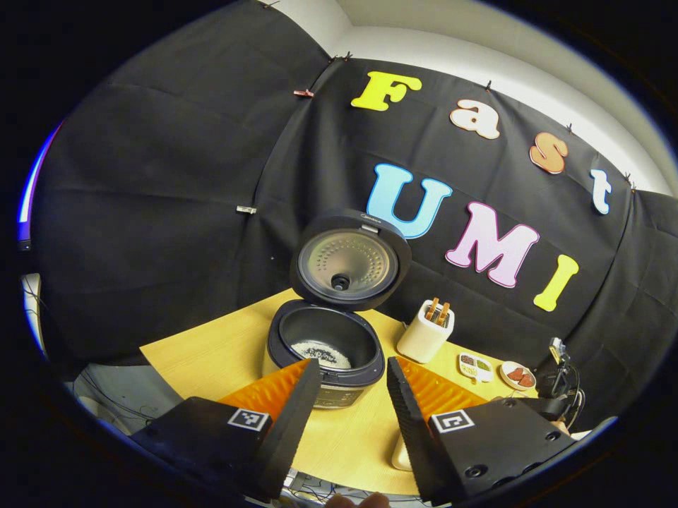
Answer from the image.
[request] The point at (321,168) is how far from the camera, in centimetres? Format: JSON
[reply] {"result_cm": 97.5}
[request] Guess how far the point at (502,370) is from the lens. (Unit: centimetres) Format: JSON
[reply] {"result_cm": 59.1}
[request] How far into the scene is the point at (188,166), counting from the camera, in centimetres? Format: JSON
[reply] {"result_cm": 62.6}
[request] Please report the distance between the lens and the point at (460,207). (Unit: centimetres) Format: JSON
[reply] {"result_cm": 81.8}
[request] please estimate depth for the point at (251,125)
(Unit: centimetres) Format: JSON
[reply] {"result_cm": 77.9}
